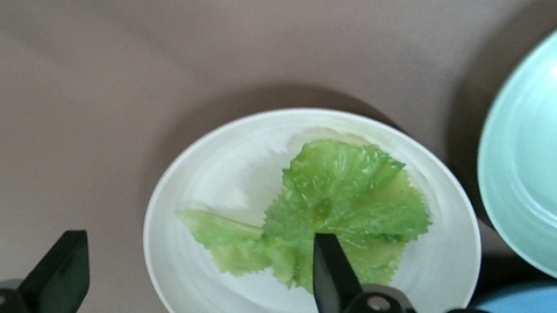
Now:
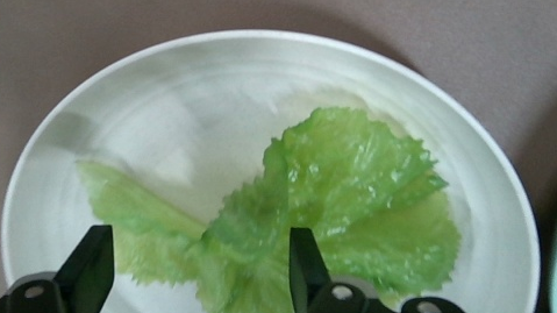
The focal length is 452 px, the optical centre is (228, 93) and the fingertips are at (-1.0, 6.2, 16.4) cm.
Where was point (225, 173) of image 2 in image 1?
[266, 194]
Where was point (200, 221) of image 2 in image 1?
[258, 227]
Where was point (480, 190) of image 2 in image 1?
[422, 164]
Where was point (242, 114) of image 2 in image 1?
[265, 157]
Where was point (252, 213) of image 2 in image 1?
[284, 215]
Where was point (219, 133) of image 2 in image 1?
[255, 172]
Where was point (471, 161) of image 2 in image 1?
[411, 151]
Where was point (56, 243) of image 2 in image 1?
[179, 265]
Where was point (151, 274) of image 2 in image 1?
[242, 268]
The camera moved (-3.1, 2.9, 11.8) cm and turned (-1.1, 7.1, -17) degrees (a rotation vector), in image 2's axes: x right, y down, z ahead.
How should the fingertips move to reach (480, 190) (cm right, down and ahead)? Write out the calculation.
Same point in image 1: (422, 164)
Lens distortion: small
With the camera's turn undone = (422, 164) rotated by (1.1, -7.1, 17) degrees = (333, 196)
Parallax in x = 333 - 480 = -147 px
Pixels from centre = 333 - 228 = 105 px
Depth = (focal length * move right - pixels from centre * move ahead) / parallax = (452 * (-3.1) - 105 * 11.8) / (-147) = (-1401.2 - 1239) / (-147) = -2640.2 / (-147) = 18.0 cm
Right of the camera ~ 10.2 cm
Down from the camera ~ 3.9 cm
From the fingertips = (right, down, depth) - fingertips = (10.2, 3.9, 18.0) - (-1.0, 6.2, 16.4) = (11.2, -2.3, 1.6) cm
Between the fingers? no
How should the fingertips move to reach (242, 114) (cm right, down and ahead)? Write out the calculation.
Same point in image 1: (265, 157)
Lens distortion: small
With the camera's turn undone = (265, 157) rotated by (1.1, -7.1, 17) degrees = (191, 148)
Parallax in x = 191 - 242 = -51 px
Pixels from centre = 191 - 228 = -37 px
Depth = (focal length * move right - pixels from centre * move ahead) / parallax = (452 * (-3.1) - (-37) * 11.8) / (-51) = (-1401.2 - (-436.6)) / (-51) = -964.6 / (-51) = 18.9 cm
Right of the camera = (x - centre x) * depth / focal length = (242 - 228) * 18.9 / 452 = 0.6 cm
Down from the camera = (y - centre y) * depth / focal length = (114 - 93) * 18.9 / 452 = 0.9 cm
From the fingertips = (right, down, depth) - fingertips = (0.6, 0.9, 18.9) - (-1.0, 6.2, 16.4) = (1.6, -5.3, 2.5) cm
Between the fingers? no
